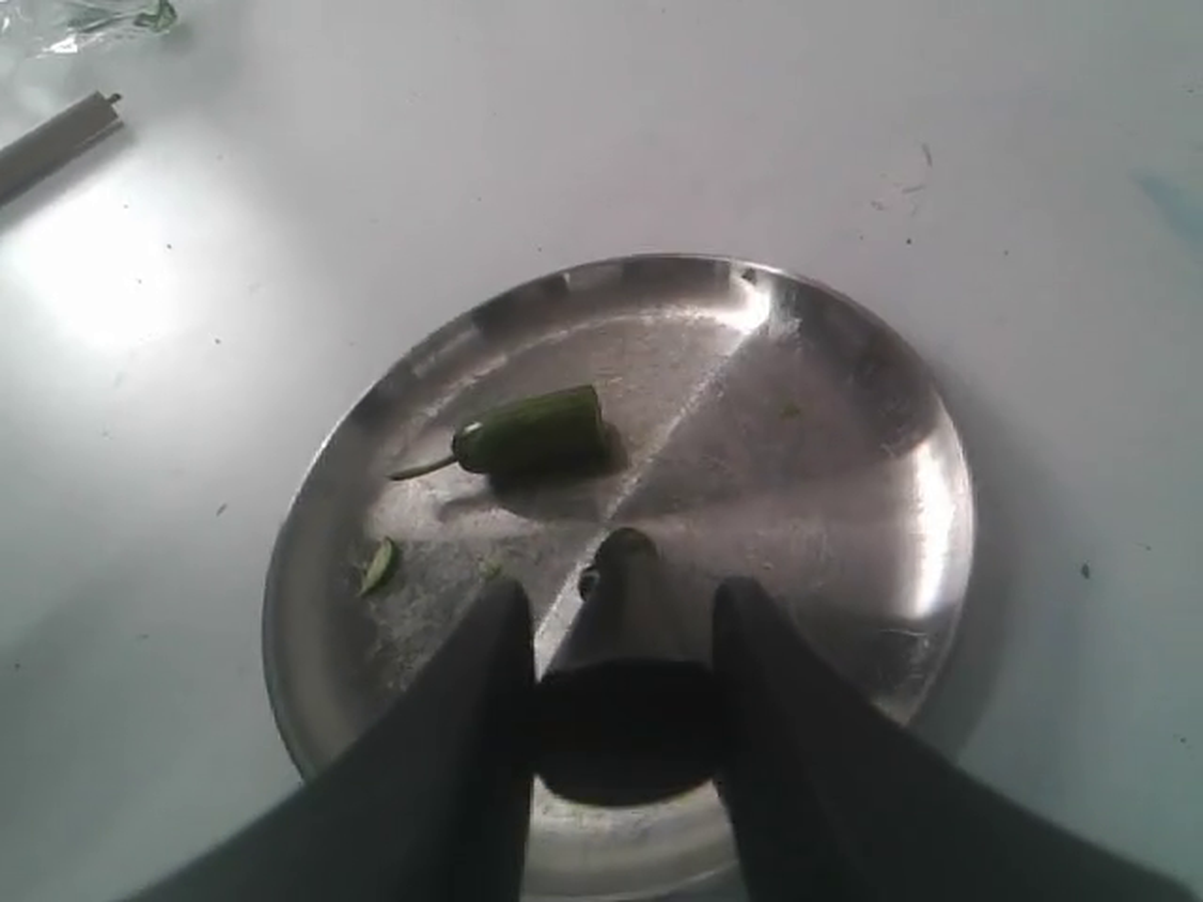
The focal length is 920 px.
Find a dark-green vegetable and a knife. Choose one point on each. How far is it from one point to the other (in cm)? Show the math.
Dark-green vegetable: at (532, 433), depth ≈ 34.5 cm
Knife: at (628, 688), depth ≈ 10.7 cm
Difference in the image plane ≈ 3.6 cm
Depth difference = 34.5 - 10.7 = 23.8 cm
Distance = √(difference in the image plane² + depth difference²) = √(3.6² + 23.8²) = 24.1 cm
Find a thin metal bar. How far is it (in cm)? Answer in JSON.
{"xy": [57, 145], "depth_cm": 63.6}
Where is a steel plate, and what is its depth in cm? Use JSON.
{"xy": [844, 468], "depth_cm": 32.5}
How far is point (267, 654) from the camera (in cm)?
32.5
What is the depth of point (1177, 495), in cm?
30.0
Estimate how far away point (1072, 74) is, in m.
0.44
